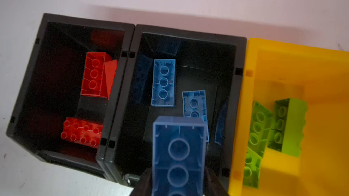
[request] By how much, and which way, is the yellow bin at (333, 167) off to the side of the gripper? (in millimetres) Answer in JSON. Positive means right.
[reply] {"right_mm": 165}
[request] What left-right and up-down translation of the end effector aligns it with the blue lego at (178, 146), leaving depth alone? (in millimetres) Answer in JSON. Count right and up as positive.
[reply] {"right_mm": 2, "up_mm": 22}
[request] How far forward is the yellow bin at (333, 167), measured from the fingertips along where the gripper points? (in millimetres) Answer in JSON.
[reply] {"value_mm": 35}
